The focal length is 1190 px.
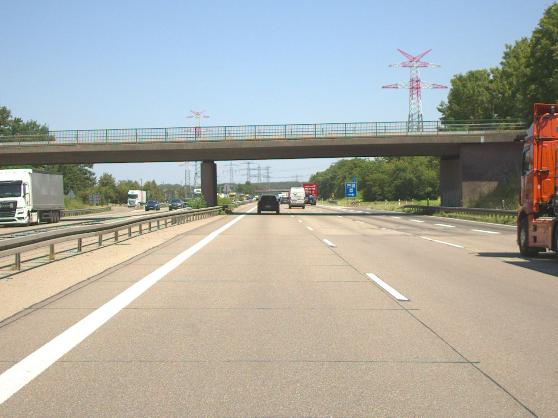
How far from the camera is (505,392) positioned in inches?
366

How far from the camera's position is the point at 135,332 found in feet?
43.0

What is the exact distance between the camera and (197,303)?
54.6ft

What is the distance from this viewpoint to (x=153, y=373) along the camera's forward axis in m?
10.3

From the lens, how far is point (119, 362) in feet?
35.8

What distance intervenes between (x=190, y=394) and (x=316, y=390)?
0.98 meters

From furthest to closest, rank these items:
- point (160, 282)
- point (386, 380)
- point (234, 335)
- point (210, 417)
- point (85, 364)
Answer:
1. point (160, 282)
2. point (234, 335)
3. point (85, 364)
4. point (386, 380)
5. point (210, 417)

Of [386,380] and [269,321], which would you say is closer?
[386,380]

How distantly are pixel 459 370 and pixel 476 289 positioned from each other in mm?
9216

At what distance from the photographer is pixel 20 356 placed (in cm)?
1126

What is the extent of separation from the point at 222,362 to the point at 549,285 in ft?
34.6

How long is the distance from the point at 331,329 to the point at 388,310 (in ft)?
7.97

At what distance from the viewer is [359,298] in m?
17.7

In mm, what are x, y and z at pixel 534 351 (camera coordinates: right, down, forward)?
(2546, 1406, 11870)

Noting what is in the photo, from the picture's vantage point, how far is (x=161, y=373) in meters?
10.1

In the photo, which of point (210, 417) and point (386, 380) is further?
point (386, 380)

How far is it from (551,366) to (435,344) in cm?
181

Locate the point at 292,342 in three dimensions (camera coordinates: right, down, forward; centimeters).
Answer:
(14, 139, 1255)

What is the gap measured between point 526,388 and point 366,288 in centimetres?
1010

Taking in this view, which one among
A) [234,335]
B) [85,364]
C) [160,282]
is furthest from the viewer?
[160,282]

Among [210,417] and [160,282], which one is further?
[160,282]

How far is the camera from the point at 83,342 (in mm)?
12308

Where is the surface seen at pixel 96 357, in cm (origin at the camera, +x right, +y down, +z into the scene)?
(-172, 139, 1122)
